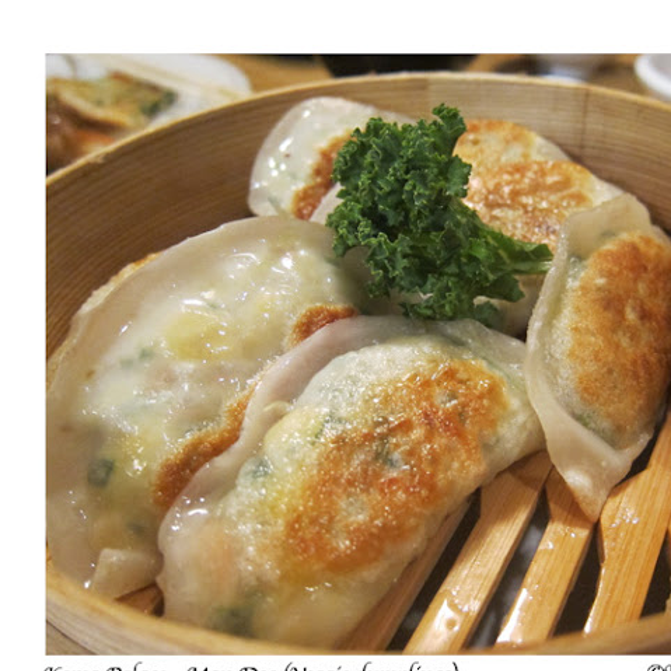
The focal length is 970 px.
The translucent steamed wrapper at (343,476) — real length?
88 mm.
is the translucent steamed wrapper at (343,476) thinner than 90 mm across
Return a boolean.
True
Please tell me the depth of the bamboo steamer basket at (528,527) as seen from the camera.
221 mm.
What distance separates the green leafy garnish at (425,223) from the camera?
215 mm.
